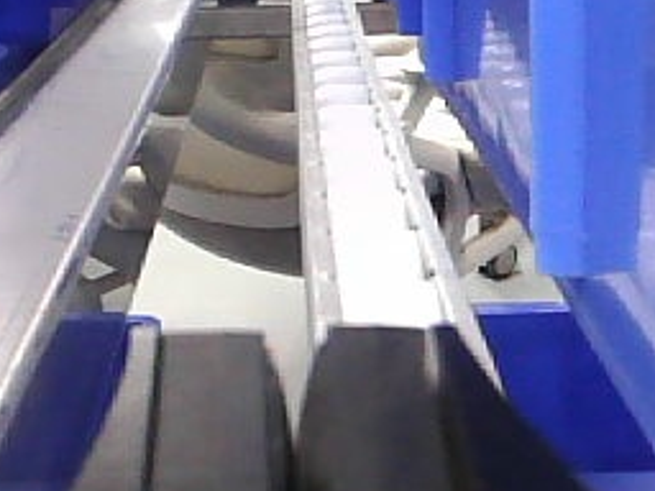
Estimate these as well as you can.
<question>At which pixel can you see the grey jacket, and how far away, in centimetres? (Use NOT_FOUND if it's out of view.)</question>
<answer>NOT_FOUND</answer>
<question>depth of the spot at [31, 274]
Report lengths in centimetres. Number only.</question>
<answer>33.0</answer>
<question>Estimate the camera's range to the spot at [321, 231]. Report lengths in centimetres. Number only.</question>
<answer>40.3</answer>
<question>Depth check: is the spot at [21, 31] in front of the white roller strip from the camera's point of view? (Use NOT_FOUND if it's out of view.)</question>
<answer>No.</answer>
